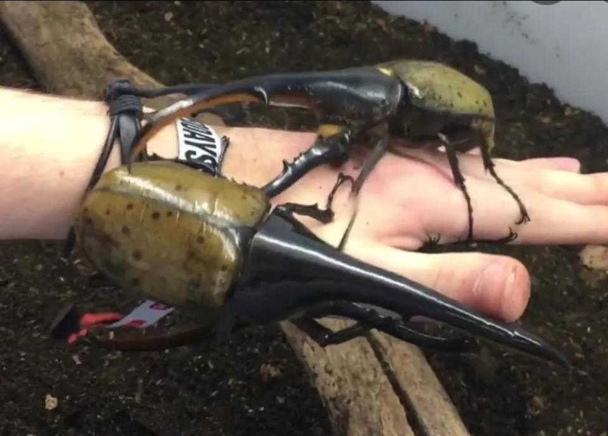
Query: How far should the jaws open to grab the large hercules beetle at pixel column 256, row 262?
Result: 46 millimetres
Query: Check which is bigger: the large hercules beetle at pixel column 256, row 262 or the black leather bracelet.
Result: The large hercules beetle
